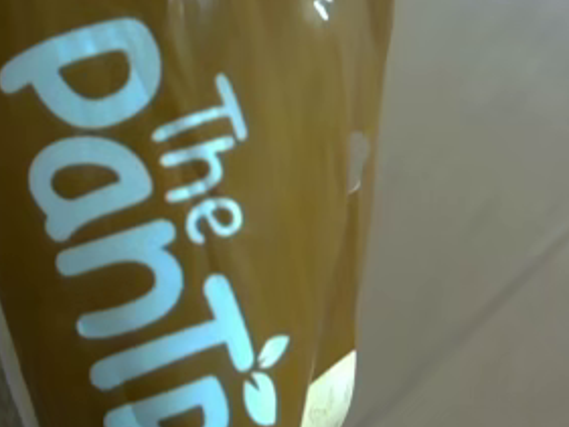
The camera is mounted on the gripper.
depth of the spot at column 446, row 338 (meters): 0.293
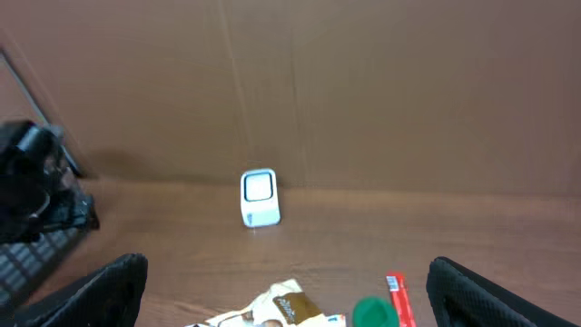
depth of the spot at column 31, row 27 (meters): 0.759
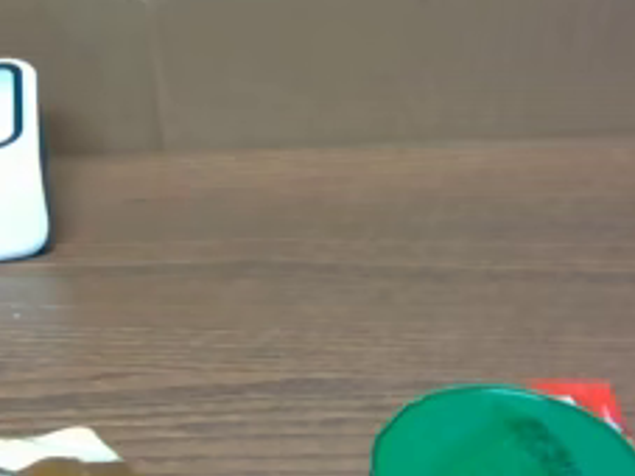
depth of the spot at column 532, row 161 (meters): 0.600
